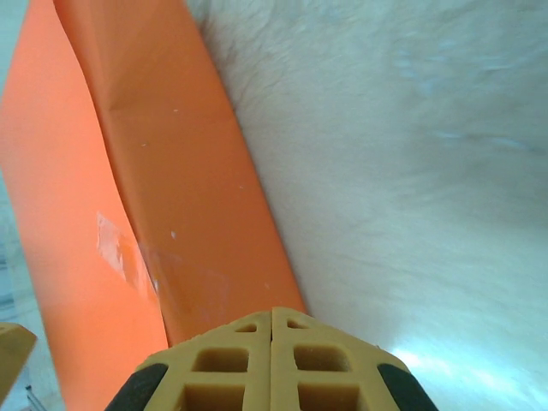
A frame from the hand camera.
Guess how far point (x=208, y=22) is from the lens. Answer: about 173 millimetres
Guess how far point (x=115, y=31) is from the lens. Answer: about 128 millimetres
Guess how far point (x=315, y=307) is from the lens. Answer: about 159 millimetres
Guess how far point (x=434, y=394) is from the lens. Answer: about 128 millimetres
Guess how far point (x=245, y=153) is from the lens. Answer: about 164 millimetres
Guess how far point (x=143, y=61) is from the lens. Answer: about 135 millimetres
